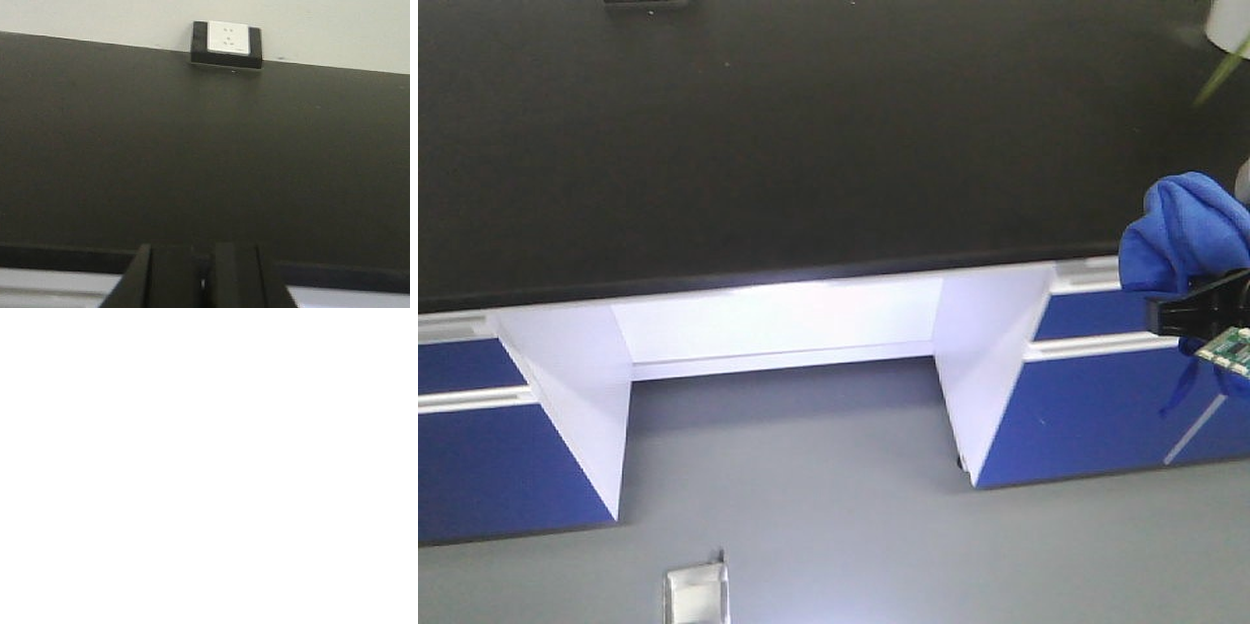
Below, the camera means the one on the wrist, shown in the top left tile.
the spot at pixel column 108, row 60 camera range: 95.8 cm
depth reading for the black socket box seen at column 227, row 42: 102.9 cm
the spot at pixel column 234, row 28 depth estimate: 105.7 cm
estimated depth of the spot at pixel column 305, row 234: 47.7 cm
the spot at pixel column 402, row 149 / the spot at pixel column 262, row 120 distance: 20.0 cm
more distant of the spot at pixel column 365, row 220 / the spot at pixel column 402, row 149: the spot at pixel column 402, row 149
